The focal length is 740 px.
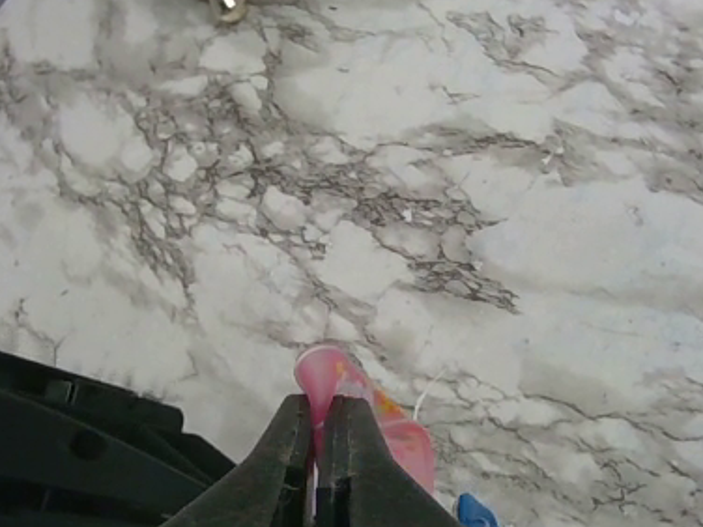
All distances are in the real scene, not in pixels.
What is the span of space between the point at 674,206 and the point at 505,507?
184mm

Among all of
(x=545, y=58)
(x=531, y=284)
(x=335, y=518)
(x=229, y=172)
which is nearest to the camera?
(x=335, y=518)

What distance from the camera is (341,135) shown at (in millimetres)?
486

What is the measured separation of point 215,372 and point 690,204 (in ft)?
0.929

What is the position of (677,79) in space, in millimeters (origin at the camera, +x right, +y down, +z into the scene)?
(188, -106, 428)

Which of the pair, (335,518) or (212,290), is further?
(212,290)

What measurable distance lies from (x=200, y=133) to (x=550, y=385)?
300 millimetres

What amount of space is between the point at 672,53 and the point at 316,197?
22.7 cm

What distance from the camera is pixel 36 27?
25.21 inches

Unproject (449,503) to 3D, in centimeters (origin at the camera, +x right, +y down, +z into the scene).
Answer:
(5.0, 12.1, 36.3)

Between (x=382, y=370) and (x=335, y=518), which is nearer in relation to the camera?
(x=335, y=518)

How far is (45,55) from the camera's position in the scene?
2.036ft

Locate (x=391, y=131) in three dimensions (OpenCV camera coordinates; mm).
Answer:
(26, -83, 475)

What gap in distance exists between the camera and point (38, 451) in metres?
0.181

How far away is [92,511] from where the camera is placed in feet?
0.617

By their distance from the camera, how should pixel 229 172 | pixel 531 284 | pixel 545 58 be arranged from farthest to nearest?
pixel 229 172 > pixel 545 58 > pixel 531 284

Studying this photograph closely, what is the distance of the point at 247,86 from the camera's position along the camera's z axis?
1.745 ft

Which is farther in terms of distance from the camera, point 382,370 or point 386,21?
point 386,21

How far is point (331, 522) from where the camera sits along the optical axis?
3.33 inches

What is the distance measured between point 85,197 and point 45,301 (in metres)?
0.082

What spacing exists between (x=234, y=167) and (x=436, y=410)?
0.727 ft

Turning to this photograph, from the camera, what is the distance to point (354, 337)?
42.0cm

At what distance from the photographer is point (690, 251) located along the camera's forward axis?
381mm
